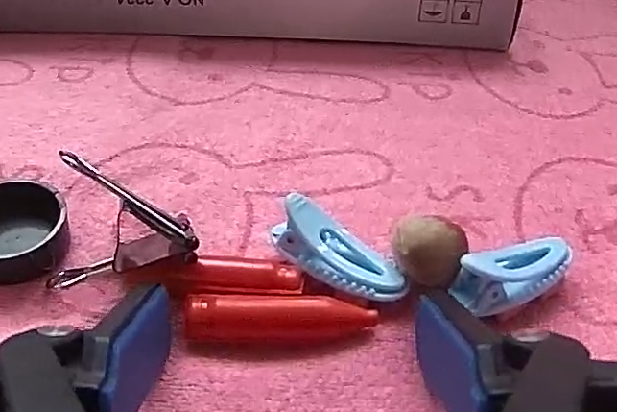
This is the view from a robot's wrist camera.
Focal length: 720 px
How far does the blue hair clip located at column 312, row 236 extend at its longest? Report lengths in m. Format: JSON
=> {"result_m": 0.034}
